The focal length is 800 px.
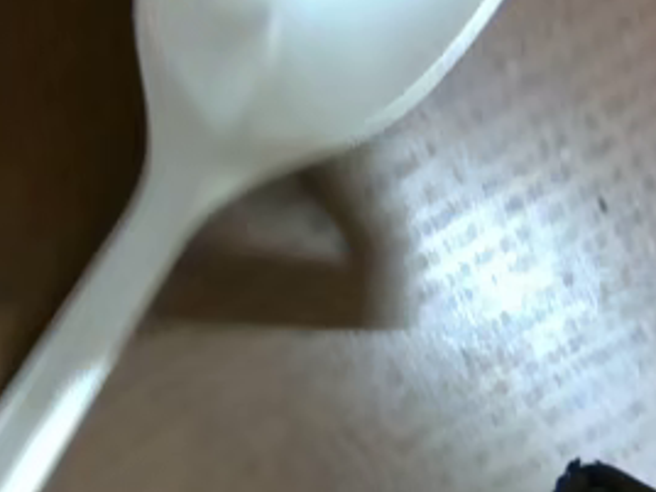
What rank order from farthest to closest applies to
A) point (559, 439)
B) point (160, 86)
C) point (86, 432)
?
point (559, 439), point (86, 432), point (160, 86)

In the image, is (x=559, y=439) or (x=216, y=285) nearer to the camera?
(x=216, y=285)

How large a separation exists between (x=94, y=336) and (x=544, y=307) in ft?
0.219

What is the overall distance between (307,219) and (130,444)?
0.043 metres

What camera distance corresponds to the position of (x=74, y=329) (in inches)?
4.11

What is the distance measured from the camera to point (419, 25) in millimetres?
96

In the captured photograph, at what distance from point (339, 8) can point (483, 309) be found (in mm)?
53

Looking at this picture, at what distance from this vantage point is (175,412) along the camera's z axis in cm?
11.7

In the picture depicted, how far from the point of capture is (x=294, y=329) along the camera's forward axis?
4.58 inches

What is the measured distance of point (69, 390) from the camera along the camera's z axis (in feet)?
0.353

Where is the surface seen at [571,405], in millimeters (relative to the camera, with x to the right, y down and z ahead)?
(38, 25, 136)

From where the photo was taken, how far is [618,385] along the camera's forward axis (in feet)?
0.450

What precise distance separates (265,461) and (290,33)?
0.067 metres

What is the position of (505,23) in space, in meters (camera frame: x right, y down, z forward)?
(0.022, -0.028, 0.106)

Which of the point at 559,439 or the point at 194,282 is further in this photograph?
the point at 559,439

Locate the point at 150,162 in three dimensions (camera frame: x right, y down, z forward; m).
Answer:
(-0.022, -0.010, 0.098)

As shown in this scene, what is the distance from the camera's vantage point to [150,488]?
0.121m

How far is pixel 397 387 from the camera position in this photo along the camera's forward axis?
0.126 metres

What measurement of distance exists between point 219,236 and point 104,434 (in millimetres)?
36

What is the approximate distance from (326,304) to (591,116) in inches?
1.73

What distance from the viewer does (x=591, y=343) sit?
132mm

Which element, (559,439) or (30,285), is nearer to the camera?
(30,285)

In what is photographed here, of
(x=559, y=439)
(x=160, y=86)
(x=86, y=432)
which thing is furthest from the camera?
(x=559, y=439)
